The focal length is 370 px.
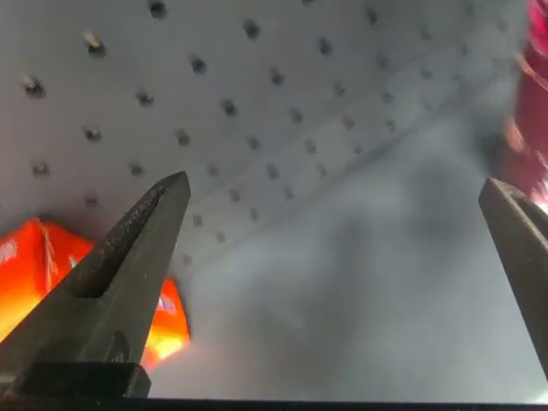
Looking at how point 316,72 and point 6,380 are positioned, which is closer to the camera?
point 6,380

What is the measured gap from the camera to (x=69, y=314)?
0.077 meters

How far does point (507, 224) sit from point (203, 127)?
130 millimetres

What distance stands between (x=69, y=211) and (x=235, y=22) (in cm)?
11.2

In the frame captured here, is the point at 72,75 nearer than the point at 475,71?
Yes

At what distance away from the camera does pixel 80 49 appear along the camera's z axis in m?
0.137

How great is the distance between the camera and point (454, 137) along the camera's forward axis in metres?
0.224

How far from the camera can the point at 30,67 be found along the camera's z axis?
0.135m

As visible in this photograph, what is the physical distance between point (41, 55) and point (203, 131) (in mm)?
66

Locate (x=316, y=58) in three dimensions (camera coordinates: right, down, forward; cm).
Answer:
(2.1, -6.8, 17.5)

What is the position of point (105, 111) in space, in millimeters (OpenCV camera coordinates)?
(-66, -37, 155)

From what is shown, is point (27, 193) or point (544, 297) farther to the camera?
point (27, 193)

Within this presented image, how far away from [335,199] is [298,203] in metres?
0.023

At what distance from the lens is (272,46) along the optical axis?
163 mm

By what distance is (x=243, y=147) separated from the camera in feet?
0.639

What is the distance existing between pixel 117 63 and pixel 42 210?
0.076 m

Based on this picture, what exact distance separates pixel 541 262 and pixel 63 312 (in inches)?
4.28

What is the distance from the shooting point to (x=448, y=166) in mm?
218

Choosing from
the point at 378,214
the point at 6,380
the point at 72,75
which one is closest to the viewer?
the point at 6,380

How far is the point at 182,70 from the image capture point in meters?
0.155

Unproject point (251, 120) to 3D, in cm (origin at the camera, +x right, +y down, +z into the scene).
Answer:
(-1.0, -4.1, 18.5)

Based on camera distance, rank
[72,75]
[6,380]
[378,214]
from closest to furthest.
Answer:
[6,380] → [72,75] → [378,214]

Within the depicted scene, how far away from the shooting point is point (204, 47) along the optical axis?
15.2cm
